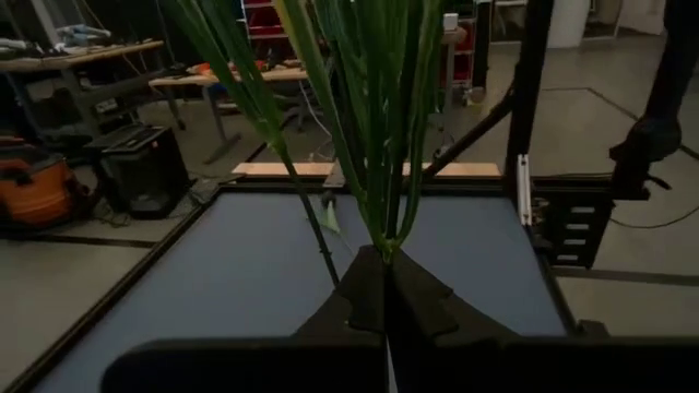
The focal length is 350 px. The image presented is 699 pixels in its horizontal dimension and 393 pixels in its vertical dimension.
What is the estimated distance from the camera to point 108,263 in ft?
7.527

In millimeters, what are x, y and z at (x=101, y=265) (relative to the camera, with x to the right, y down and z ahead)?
(-1632, 428, 2277)

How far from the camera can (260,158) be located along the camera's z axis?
11.737 feet

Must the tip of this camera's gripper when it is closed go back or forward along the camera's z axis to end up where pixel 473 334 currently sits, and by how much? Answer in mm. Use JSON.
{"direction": "back", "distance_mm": 53}

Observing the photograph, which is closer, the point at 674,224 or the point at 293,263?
the point at 293,263

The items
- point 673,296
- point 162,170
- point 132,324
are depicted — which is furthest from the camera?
point 162,170

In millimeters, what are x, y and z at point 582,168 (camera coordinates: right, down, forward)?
(1804, -246, 2744)

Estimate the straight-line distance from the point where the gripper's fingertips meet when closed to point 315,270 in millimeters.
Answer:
571

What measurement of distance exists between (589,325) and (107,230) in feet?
9.982

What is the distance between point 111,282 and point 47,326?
0.360 meters

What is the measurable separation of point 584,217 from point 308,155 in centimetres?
287.6

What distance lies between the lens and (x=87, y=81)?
3615mm

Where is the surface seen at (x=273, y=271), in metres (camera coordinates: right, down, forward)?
(-0.149, 0.135, 0.670)

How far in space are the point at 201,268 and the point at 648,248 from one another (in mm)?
2284

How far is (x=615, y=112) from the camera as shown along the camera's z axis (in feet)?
12.198

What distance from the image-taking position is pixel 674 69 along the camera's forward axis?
26.79 inches

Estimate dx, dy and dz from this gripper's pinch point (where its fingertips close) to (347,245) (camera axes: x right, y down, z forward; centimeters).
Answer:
(-1.9, 7.3, 61.4)

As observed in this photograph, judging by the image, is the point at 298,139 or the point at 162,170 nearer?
the point at 162,170

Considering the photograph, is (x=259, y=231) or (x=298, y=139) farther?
(x=298, y=139)

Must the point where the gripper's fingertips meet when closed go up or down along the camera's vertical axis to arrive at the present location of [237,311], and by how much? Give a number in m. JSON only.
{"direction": "down", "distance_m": 0.167}

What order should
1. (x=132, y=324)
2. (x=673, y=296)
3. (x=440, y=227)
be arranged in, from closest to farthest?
(x=132, y=324), (x=440, y=227), (x=673, y=296)

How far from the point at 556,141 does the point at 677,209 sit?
118.8cm

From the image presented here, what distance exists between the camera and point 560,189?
31.82 inches

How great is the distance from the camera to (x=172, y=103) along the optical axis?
4.375m

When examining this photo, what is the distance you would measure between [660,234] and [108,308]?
2.608 metres

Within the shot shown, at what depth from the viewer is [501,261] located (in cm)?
64.4

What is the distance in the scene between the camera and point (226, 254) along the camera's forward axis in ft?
2.386
